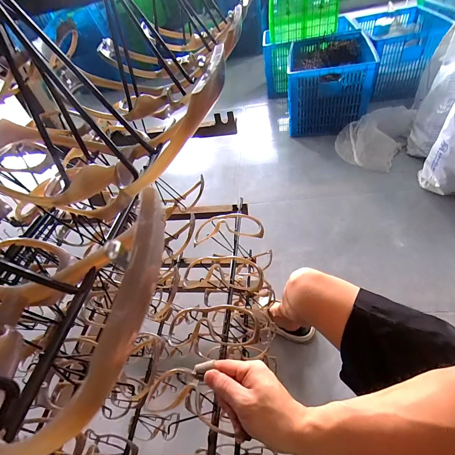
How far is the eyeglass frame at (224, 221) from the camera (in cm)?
48.3
